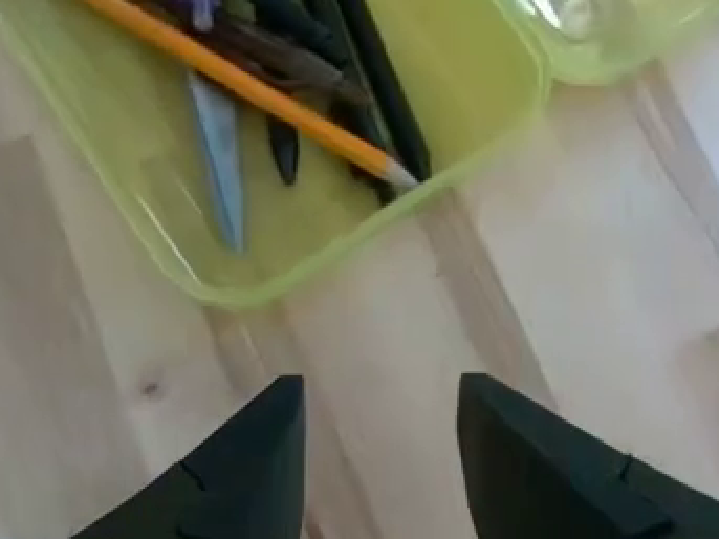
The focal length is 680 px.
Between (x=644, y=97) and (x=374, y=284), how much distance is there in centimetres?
13.5

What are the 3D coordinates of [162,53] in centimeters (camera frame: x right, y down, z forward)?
(-6.9, -7.6, 24.0)

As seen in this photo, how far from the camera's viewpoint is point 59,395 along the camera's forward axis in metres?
0.205

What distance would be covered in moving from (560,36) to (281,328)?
16.0 centimetres

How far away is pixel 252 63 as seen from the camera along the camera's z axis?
0.231 m

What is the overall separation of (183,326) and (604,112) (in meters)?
0.178

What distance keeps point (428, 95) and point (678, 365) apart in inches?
5.17

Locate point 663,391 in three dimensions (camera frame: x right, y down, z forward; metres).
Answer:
(0.106, 0.043, 0.241)

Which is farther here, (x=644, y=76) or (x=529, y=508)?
(x=644, y=76)

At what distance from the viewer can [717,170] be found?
270mm

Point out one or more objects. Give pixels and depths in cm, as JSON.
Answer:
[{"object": "box", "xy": [296, 196], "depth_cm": 23.5}]

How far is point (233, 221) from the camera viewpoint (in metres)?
0.225

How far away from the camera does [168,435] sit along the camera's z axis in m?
0.207

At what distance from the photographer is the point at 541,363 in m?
0.236

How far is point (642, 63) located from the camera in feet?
0.911

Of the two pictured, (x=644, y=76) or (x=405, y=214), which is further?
(x=644, y=76)

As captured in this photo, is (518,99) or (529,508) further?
(518,99)

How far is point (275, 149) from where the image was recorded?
0.769 feet
